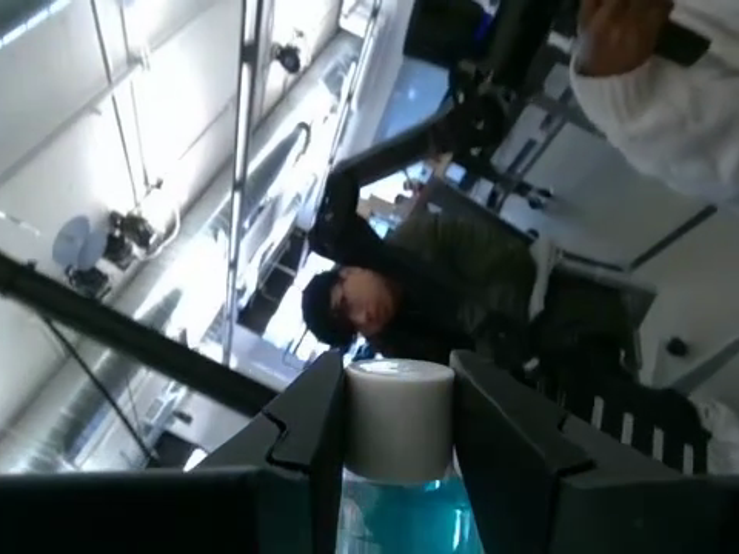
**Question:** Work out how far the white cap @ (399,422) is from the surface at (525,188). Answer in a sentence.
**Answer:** Taking depth into account, the white cap @ (399,422) and the surface at (525,188) are 4.44 meters apart.

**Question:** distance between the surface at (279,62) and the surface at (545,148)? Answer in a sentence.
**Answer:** Taking depth into account, the surface at (279,62) and the surface at (545,148) are 2.61 meters apart.

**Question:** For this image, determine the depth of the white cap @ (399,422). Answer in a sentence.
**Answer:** From where the picture was taken, the white cap @ (399,422) is about 0.09 meters away.

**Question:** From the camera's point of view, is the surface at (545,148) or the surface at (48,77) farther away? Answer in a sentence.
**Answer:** Of the surface at (48,77) and the surface at (545,148), the one with the larger depth is the surface at (545,148).

